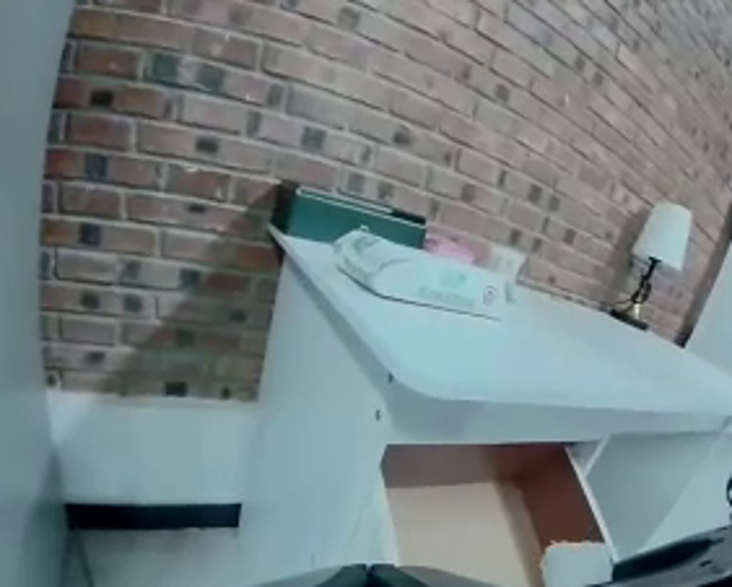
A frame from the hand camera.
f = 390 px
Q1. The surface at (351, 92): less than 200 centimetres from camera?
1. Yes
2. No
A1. 1

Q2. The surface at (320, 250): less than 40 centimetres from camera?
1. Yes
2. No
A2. 2

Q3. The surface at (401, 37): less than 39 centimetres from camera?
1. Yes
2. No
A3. 2

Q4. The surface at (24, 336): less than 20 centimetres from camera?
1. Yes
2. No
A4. 2

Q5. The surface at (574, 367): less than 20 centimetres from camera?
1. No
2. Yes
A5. 1

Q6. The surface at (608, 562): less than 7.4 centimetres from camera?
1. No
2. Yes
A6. 1

